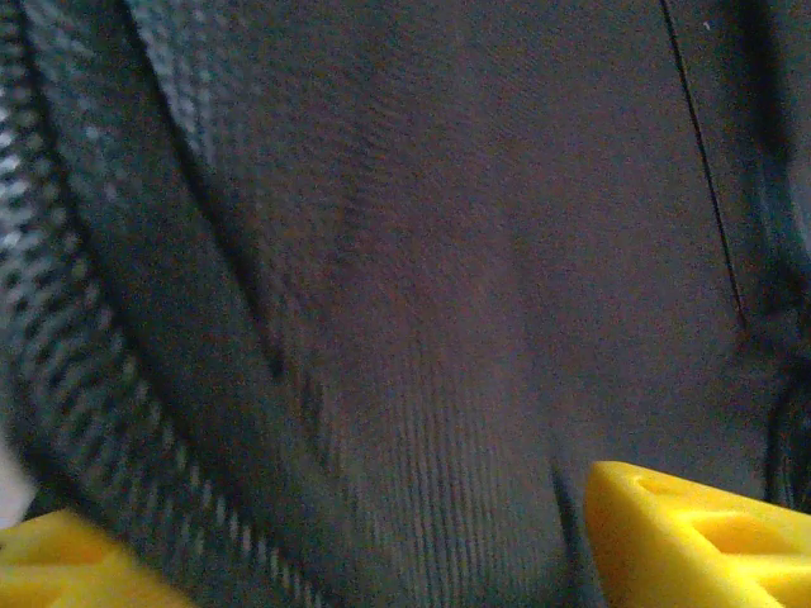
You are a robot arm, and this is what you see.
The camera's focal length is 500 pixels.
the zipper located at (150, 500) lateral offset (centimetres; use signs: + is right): -3
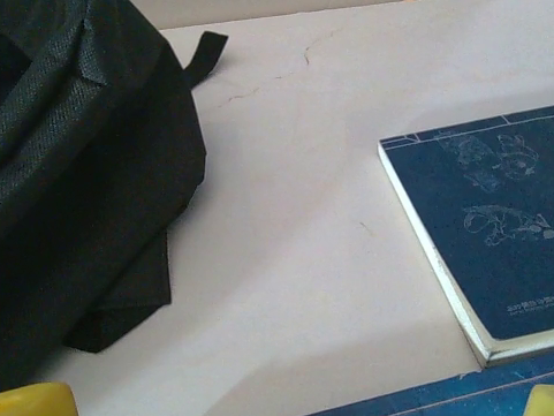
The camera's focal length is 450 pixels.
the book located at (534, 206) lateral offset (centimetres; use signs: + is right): 10
